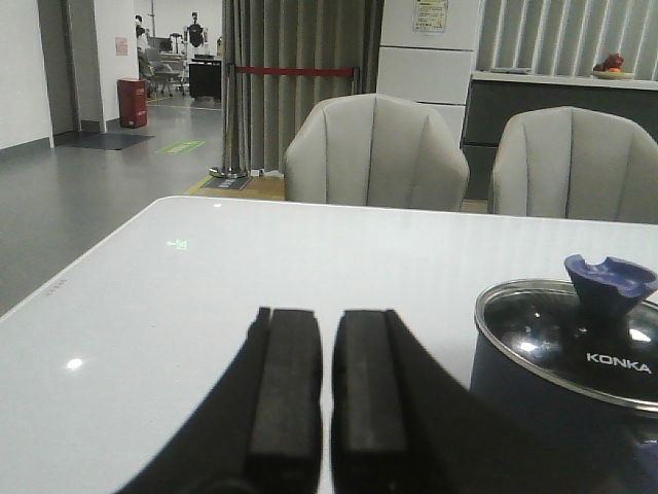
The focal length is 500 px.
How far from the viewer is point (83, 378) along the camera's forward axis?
426mm

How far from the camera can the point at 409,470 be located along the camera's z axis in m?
0.075

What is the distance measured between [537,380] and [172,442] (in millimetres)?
299

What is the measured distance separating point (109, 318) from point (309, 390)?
492mm

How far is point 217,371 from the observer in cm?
44.4

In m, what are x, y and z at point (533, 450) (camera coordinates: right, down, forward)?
(0.026, 0.029, 0.066)

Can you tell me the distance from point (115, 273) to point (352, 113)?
912 millimetres

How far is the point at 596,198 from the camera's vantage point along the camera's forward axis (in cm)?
132.9

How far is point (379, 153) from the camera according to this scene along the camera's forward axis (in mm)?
1396

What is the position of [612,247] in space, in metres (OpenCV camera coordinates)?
(0.449, 0.037, 0.809)

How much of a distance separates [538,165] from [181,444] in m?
1.390

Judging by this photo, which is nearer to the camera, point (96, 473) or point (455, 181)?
point (96, 473)

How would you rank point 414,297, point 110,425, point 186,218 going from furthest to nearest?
point 186,218, point 414,297, point 110,425

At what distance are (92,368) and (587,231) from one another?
0.796 m

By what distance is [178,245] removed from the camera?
71.2 cm

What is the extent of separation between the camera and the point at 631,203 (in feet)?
4.227

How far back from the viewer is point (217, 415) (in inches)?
2.89

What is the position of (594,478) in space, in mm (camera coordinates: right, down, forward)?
(33, 31, 63)

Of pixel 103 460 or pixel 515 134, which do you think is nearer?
pixel 103 460

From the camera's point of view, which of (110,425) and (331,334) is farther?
(331,334)

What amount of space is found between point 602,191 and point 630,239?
0.524 meters

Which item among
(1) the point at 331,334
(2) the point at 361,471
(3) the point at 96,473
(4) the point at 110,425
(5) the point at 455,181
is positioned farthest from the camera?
(5) the point at 455,181

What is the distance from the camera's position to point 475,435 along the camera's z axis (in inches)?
2.69
